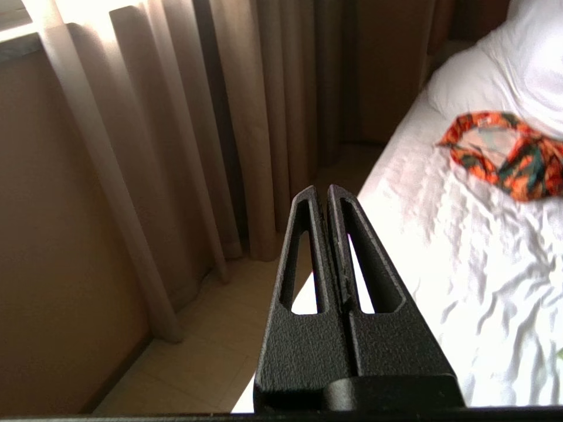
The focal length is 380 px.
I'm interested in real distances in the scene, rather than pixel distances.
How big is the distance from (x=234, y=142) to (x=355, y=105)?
116.1 cm

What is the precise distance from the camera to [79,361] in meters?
1.10

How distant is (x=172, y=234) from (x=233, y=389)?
0.56 m

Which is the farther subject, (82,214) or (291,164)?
(291,164)

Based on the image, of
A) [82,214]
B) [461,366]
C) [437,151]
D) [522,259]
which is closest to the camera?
[461,366]

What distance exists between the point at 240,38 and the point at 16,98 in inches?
21.82

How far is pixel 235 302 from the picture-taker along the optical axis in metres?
1.54

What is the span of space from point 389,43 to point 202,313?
5.410ft

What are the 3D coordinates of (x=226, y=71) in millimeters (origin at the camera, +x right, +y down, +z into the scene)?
(-162, -403, 1095)

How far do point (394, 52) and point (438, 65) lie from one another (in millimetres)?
438

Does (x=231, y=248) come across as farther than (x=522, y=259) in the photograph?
Yes

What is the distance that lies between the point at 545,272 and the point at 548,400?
1.017 feet

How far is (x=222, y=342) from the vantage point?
1.39 meters

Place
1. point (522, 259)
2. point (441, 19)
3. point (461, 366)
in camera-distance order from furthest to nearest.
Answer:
point (441, 19), point (522, 259), point (461, 366)

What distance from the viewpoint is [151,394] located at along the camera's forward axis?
1.25 metres

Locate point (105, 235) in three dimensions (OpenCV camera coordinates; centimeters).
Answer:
(-49.8, 7.0, 107.1)

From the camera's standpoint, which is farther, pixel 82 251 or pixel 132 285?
pixel 132 285

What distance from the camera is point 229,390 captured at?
1249mm

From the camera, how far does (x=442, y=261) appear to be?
846 mm

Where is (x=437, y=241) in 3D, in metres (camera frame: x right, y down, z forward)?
(0.376, 0.073, 0.899)

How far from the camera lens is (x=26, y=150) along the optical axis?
798 millimetres

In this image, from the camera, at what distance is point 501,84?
120.2 cm

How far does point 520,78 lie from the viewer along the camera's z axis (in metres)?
1.15
